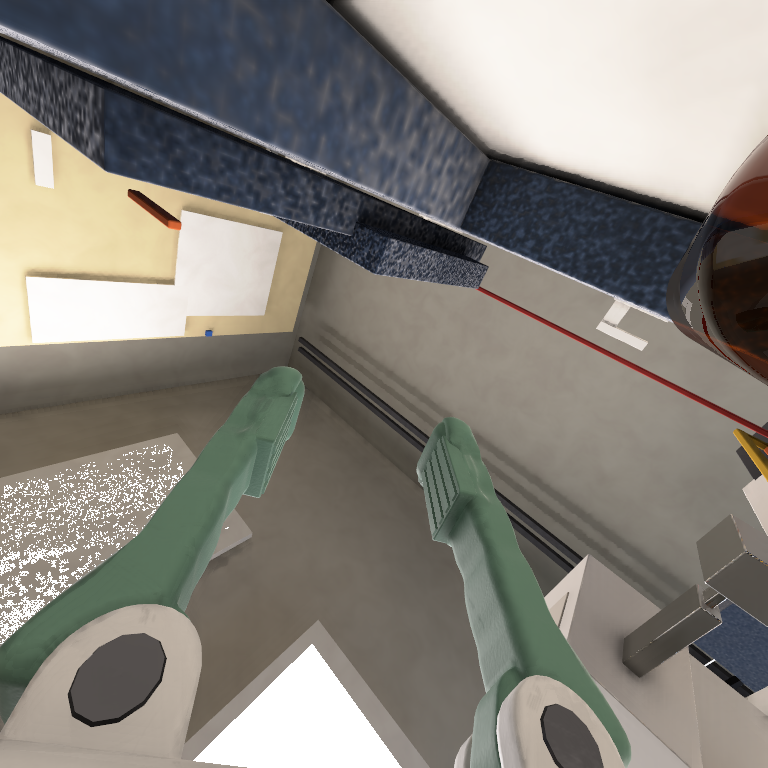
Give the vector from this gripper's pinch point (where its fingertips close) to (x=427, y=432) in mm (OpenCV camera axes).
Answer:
(629, 675, 4806)

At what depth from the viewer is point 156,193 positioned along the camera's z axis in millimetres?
3100

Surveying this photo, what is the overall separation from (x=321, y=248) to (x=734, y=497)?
19.045 ft

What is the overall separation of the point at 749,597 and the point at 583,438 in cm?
391.0

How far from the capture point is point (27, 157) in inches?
96.25

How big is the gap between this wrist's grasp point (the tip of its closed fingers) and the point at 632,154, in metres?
0.171

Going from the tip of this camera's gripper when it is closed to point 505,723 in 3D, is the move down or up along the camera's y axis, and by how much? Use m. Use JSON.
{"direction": "down", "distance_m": 0.036}

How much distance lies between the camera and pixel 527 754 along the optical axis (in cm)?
4.9

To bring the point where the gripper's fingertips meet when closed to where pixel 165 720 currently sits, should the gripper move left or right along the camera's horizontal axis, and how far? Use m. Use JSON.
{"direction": "left", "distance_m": 0.018}

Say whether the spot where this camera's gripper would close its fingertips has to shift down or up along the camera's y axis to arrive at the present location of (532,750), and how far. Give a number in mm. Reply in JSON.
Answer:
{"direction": "down", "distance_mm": 36}

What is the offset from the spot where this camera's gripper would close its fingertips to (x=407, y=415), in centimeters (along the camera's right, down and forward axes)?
(35.4, 44.7, 496.9)

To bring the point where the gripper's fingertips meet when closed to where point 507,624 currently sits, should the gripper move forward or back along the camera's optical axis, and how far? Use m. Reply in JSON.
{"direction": "back", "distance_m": 0.062}

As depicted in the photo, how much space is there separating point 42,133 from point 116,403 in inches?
118.75

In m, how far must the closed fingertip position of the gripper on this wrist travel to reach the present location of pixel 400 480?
5.219

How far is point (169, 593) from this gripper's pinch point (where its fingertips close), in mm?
85

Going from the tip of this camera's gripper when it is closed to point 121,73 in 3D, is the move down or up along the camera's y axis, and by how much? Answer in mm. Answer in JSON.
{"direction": "up", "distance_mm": 104}

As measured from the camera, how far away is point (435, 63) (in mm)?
150

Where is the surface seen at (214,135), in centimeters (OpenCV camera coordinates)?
(-12.2, -17.8, 24.8)

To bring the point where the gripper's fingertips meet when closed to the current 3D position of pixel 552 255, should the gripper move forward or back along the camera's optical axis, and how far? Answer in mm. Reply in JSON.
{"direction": "forward", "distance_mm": 100}

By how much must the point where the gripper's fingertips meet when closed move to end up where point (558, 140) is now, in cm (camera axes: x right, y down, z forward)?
(9.7, -14.2, 4.3)
